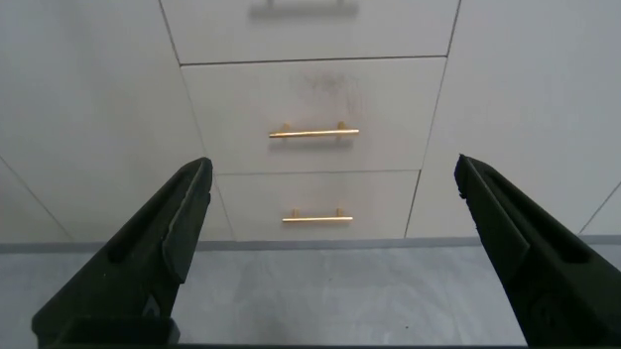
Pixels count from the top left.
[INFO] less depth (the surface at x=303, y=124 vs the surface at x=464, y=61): the surface at x=464, y=61
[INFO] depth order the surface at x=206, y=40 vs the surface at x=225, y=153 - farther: the surface at x=225, y=153
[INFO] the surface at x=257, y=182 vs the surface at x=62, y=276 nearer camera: the surface at x=257, y=182
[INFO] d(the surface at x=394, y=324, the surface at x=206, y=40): 0.680 meters
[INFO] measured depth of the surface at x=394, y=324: 0.722 meters
